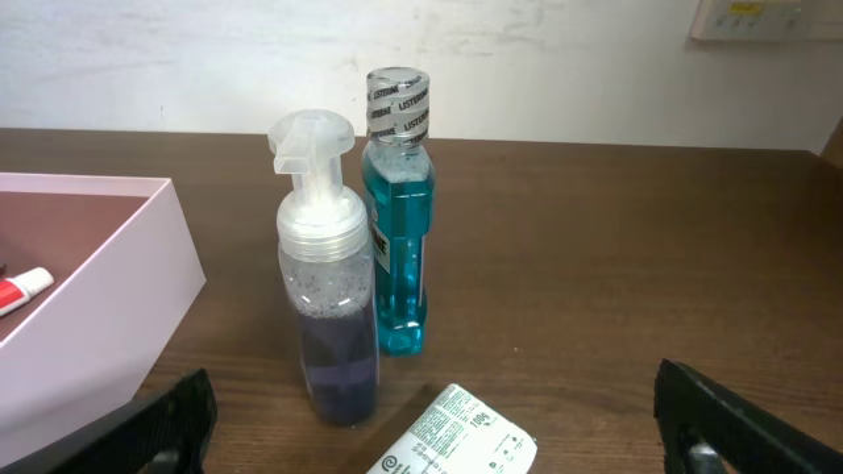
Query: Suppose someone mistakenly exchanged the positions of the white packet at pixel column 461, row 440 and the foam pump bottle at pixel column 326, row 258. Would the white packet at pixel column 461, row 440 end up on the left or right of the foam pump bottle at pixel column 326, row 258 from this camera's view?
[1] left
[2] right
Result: [1]
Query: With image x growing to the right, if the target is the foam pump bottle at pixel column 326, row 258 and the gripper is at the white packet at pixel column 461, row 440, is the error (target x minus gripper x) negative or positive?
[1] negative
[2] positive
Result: [1]
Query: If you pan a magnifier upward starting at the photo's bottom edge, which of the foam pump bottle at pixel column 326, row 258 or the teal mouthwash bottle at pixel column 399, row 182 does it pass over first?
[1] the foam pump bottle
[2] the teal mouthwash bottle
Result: [1]
